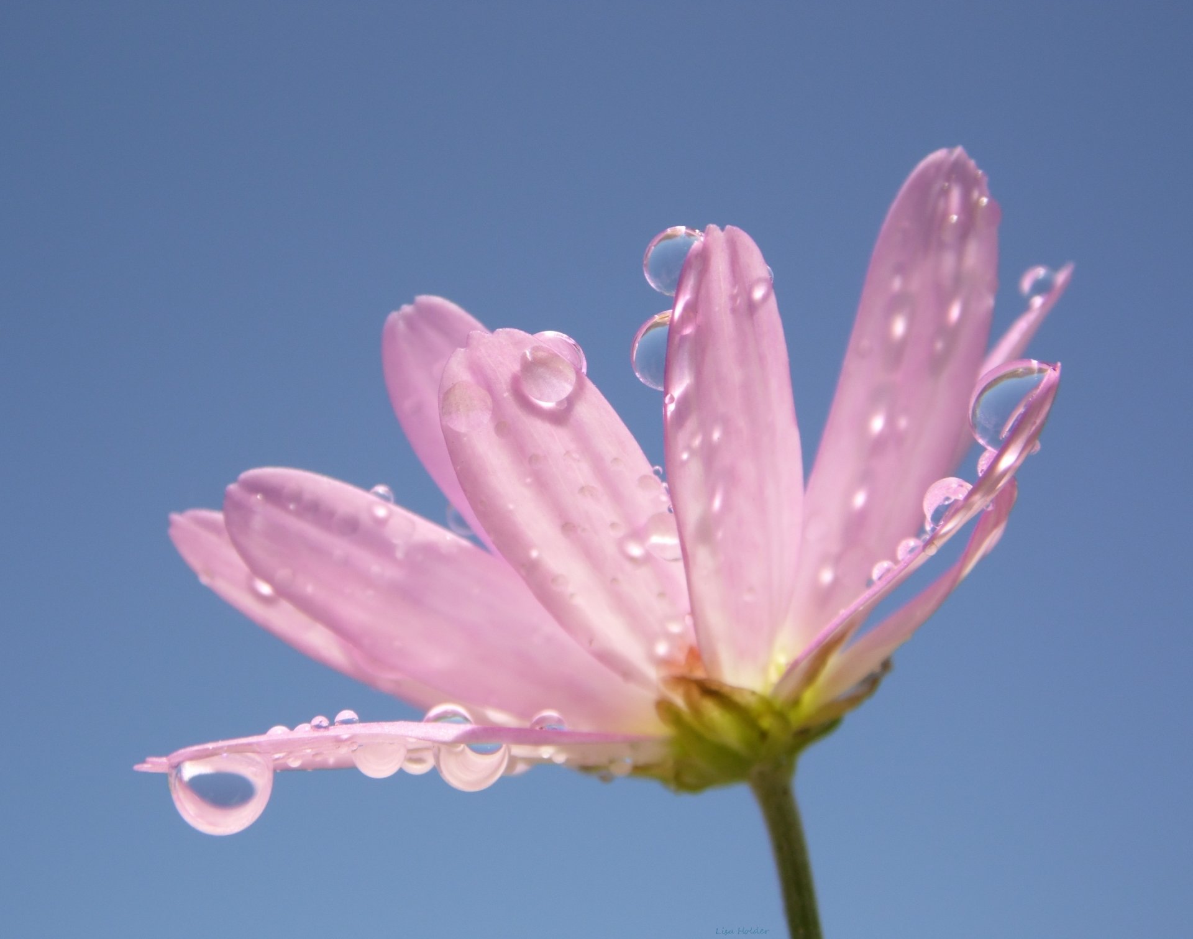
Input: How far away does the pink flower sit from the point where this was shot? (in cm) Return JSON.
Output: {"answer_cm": 4.9}
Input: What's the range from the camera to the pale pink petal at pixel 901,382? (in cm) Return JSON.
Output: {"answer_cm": 5.0}
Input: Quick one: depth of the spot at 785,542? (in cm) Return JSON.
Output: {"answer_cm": 4.9}
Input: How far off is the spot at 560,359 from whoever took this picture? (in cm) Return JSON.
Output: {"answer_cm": 4.9}
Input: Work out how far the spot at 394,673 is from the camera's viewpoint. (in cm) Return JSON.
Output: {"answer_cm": 5.0}
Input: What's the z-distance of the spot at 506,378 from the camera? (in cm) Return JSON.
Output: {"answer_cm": 4.8}
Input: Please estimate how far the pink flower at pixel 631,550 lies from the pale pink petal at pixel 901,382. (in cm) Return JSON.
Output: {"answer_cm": 1.0}
